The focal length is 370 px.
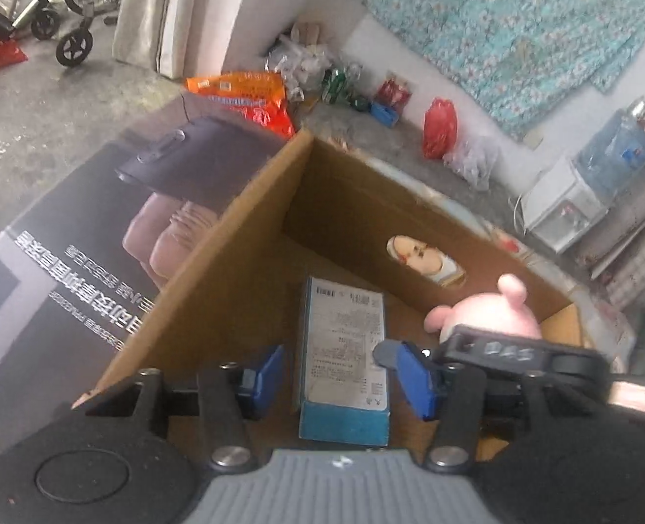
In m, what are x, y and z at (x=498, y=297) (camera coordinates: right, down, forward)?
(0.147, 0.030, 0.285)

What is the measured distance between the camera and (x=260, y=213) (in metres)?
0.229

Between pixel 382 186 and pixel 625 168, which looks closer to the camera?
pixel 382 186

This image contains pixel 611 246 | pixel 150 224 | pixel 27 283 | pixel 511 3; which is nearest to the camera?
pixel 27 283

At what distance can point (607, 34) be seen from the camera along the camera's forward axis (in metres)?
0.979

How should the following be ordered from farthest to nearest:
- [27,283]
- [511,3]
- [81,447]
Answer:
[511,3], [27,283], [81,447]

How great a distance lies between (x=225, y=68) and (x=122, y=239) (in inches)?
46.80

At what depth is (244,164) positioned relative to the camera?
0.469 meters

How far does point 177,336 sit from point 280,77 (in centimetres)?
140.7

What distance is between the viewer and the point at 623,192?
125.8cm

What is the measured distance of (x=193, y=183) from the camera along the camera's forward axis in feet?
1.376

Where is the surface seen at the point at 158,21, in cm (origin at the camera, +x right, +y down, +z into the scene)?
(-63.7, -90.9, 108.0)

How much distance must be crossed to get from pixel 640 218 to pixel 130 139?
6.584 feet

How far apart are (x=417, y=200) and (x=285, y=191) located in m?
0.103

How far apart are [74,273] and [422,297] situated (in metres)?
0.341

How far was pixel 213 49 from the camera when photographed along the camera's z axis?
1.192 meters

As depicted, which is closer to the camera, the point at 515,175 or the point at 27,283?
the point at 27,283

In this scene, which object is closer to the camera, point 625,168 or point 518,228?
point 625,168

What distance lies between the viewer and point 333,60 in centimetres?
154.3

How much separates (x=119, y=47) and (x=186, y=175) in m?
1.270

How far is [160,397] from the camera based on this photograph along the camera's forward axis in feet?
0.282

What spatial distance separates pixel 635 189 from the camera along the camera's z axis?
1238 millimetres

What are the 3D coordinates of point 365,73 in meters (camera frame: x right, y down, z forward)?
(0.196, -0.914, 1.614)
